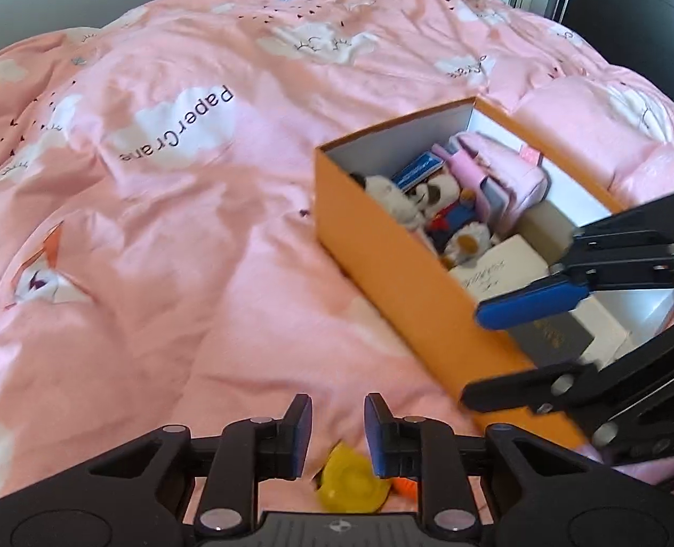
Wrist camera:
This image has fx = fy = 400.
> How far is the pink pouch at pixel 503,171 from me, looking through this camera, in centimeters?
36.1 centimeters
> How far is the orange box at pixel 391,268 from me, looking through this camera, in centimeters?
29.7 centimeters
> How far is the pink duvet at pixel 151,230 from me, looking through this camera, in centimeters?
36.9 centimeters
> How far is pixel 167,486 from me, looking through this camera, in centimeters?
6.9 centimeters
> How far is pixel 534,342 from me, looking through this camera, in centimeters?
30.3 centimeters
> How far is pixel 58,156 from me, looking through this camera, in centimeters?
40.7 centimeters
